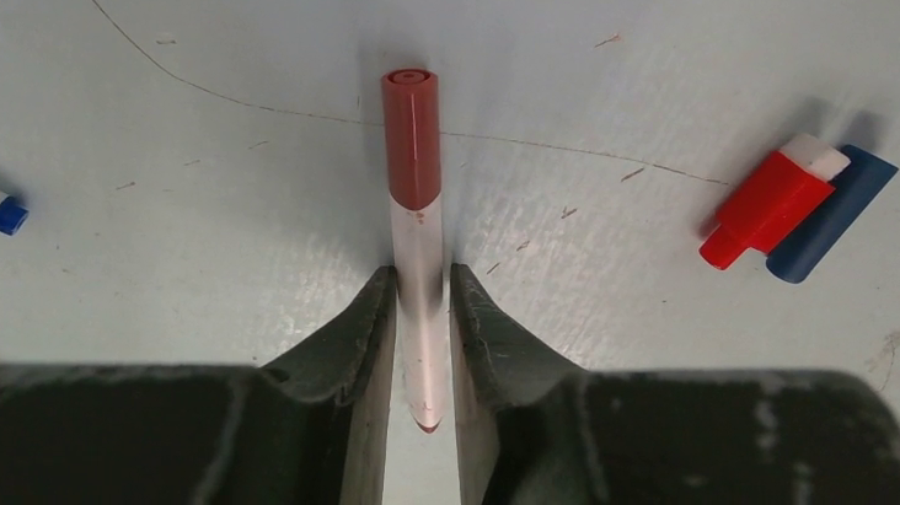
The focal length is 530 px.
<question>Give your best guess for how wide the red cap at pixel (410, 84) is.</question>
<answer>Around 1.2 cm.</answer>
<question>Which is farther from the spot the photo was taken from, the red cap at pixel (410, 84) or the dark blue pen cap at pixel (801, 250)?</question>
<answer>The dark blue pen cap.</answer>
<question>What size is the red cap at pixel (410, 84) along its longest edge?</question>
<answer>Around 3.3 cm.</answer>
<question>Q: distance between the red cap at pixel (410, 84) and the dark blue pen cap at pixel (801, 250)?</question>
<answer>Around 12.0 cm.</answer>
